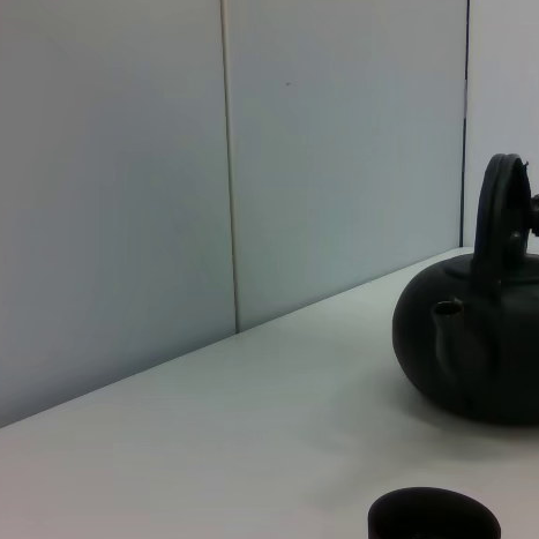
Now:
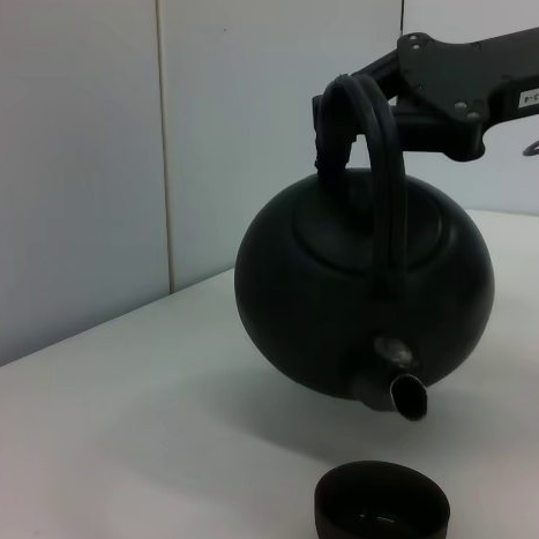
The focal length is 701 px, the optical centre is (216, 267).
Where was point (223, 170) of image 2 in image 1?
[288, 214]
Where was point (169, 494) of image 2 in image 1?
[229, 516]
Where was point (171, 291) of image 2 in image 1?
[238, 330]
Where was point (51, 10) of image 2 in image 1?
[128, 71]
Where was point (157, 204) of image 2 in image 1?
[224, 247]
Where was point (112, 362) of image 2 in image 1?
[179, 396]
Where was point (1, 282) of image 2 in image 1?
[79, 318]
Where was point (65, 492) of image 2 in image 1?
[133, 511]
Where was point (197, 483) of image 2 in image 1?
[257, 507]
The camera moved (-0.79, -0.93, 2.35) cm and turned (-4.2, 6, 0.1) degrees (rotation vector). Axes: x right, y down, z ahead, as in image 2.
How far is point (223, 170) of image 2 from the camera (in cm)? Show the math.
Same point in image 1: (288, 214)
Lens distortion: small
Without the rotation = (288, 214) rotated by (4.2, -6, -0.1) degrees = (214, 162)
Shift in x = 214 − 223 = -9 px, too small to triangulate
Estimated depth ≈ 61.4 cm
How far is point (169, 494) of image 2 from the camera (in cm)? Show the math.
Same point in image 1: (229, 516)
Lens distortion: small
Without the rotation = (229, 516) rotated by (4.2, -6, -0.1) degrees = (156, 460)
Shift in y = 460 − 494 = -34 px
Pixels from centre = 460 − 267 = 193 px
Depth = (focal length × move down − pixels from centre × move ahead) / shift = (701 × (-0.93) − 193 × 2.35) / (-34) = (-651.93 − 453.55) / (-34) = -1105.48 / (-34) = 32.5 cm
